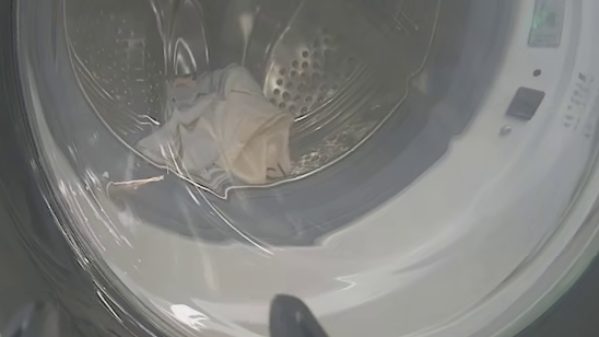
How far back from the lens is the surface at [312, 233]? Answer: Roughly 44.0 centimetres.
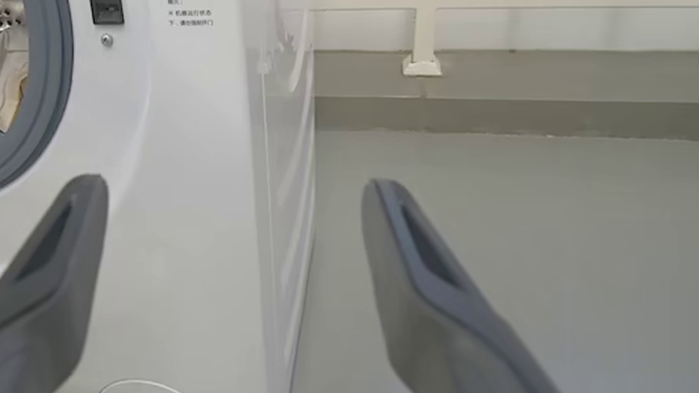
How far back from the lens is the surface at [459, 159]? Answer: Roughly 114.2 centimetres.
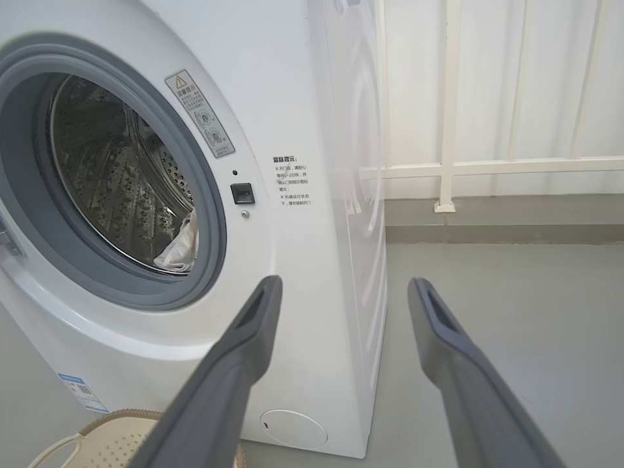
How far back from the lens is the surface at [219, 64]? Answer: Roughly 24.4 centimetres.
